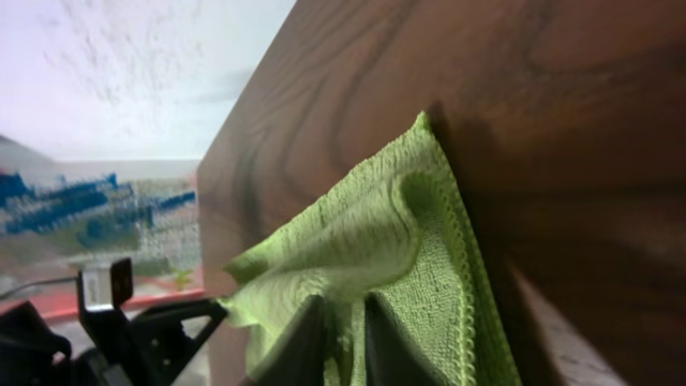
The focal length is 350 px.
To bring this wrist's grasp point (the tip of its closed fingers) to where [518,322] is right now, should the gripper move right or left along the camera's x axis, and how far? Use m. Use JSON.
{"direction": "right", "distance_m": 0.049}

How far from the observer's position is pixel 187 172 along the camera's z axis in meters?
1.10

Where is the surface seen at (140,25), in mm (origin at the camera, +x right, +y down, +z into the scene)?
(-163, -136, 283)

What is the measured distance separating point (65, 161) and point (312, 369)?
46.49 inches

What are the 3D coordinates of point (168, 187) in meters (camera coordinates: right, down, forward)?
(-0.533, -0.013, 1.081)

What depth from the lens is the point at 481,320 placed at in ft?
0.33

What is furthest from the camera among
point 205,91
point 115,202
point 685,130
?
point 115,202

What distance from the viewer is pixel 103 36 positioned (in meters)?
0.30

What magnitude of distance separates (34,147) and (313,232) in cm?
90.1

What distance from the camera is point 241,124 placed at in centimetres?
39.1

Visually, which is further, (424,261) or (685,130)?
(424,261)

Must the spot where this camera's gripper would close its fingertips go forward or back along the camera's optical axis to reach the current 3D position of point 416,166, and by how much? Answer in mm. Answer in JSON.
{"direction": "forward", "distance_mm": 29}

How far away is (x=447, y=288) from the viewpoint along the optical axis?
0.11 metres

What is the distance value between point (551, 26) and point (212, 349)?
2.863 ft

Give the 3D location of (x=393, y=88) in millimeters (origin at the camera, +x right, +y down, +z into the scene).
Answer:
(22, -41, 139)

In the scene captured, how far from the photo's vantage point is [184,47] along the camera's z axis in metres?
0.32

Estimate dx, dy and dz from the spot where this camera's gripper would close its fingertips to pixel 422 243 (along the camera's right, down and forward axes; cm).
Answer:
(2.8, -1.7, 2.2)

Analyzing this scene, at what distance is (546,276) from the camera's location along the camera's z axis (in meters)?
0.09

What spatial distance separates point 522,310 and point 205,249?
0.80 metres

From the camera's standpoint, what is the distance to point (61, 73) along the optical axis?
0.38m

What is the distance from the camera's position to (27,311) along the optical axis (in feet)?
1.04

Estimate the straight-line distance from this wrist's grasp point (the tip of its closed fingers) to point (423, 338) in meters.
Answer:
0.04

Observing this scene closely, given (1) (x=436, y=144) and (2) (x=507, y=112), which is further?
(1) (x=436, y=144)

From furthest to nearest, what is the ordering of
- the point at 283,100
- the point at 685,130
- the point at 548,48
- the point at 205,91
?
the point at 205,91
the point at 283,100
the point at 548,48
the point at 685,130

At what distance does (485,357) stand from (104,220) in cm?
116.0

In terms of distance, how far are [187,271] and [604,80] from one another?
1.19 metres

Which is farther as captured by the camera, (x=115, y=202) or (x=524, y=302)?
(x=115, y=202)
